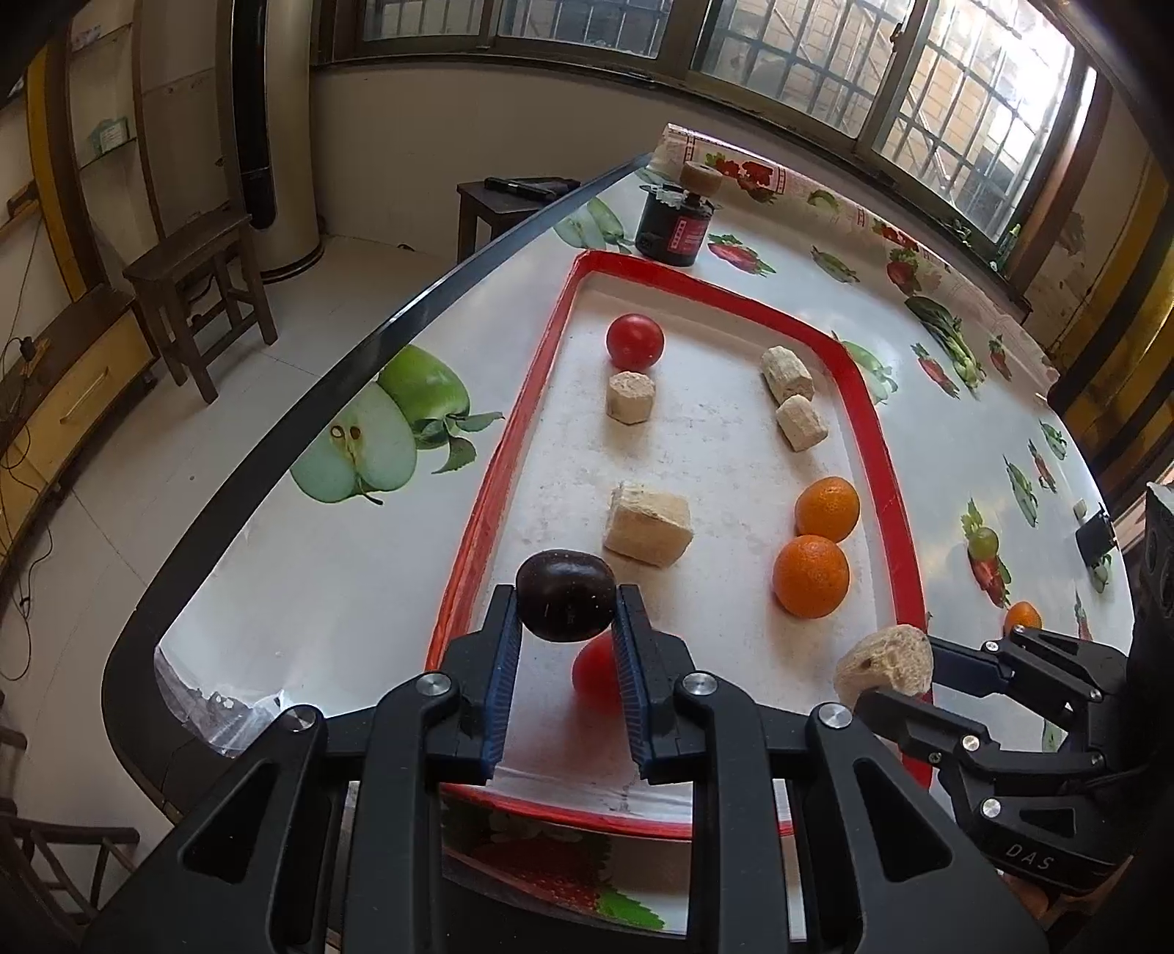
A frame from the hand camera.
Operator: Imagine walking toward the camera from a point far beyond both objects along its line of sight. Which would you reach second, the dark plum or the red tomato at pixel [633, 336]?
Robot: The dark plum
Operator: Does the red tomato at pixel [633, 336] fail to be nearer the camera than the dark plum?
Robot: Yes
